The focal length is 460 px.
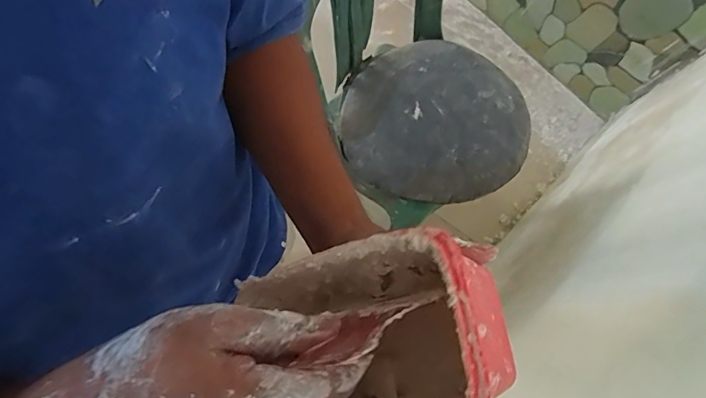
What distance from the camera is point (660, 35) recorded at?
1312 millimetres

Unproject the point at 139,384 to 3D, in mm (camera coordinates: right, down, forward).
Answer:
(-93, 81, 198)

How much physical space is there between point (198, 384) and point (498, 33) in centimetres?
178.9

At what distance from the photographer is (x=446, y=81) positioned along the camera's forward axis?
38.44 inches

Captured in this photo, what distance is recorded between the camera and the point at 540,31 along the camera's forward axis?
159.0 cm

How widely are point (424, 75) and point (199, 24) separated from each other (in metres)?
0.803

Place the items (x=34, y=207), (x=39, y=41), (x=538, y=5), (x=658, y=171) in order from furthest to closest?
(x=538, y=5) → (x=658, y=171) → (x=34, y=207) → (x=39, y=41)

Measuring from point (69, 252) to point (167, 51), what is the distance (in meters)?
0.120

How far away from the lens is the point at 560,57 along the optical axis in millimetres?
1613

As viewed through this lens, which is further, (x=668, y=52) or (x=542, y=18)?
(x=542, y=18)

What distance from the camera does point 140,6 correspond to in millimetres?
199

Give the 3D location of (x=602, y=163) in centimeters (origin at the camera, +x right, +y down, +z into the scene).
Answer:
(62.4, -8.8, 113.8)

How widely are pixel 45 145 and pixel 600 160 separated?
124.1cm

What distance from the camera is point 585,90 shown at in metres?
1.648

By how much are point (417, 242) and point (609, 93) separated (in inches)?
64.66

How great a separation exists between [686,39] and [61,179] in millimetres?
1559

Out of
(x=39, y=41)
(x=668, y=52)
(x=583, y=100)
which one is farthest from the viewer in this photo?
(x=583, y=100)

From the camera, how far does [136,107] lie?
217 mm

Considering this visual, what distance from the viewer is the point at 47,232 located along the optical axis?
228 millimetres

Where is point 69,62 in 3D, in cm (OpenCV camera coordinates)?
(-11.5, -5.5, 18.4)

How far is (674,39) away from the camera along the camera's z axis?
1.290 metres

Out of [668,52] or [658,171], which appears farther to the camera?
[668,52]

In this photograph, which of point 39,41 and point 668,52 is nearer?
point 39,41
